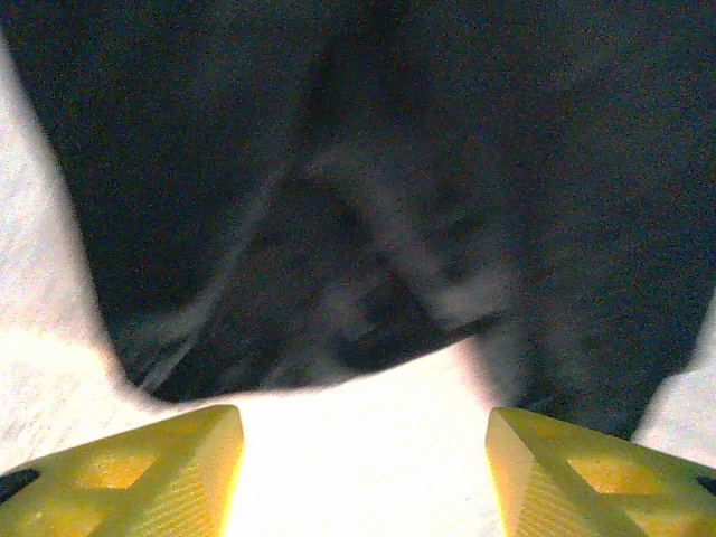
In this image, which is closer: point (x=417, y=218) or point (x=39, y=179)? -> point (x=39, y=179)
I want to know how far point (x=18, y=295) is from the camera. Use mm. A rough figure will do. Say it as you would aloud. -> one hundred seventy-four millimetres
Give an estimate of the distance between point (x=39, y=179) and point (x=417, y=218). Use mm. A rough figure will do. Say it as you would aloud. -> one hundred seventy millimetres
